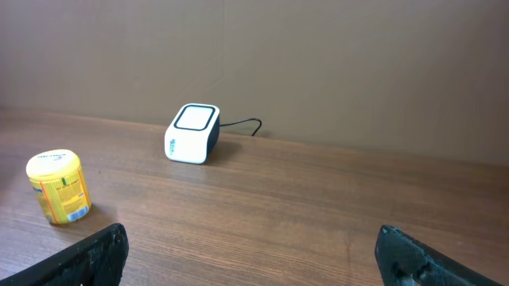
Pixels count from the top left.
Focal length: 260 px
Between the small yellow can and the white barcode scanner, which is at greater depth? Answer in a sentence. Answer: Between the small yellow can and the white barcode scanner, the object deeper in the scene is the white barcode scanner.
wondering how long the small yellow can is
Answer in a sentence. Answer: The longest visible dimension of the small yellow can is 0.101 metres.
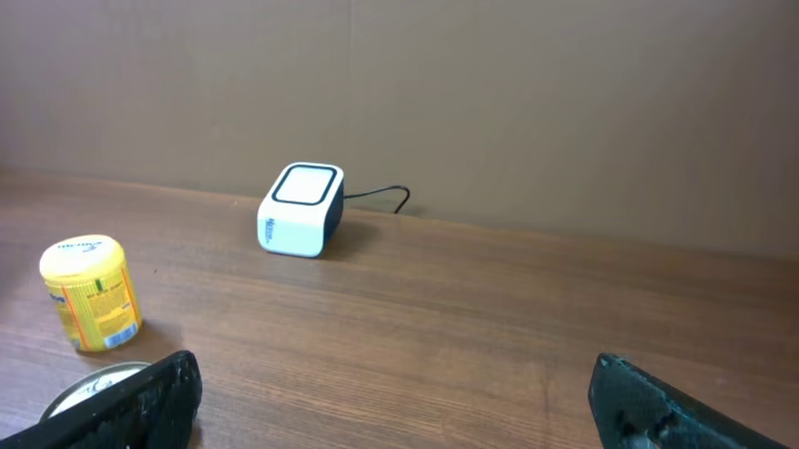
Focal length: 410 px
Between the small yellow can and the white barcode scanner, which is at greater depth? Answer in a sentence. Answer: Between the small yellow can and the white barcode scanner, the object deeper in the scene is the white barcode scanner.
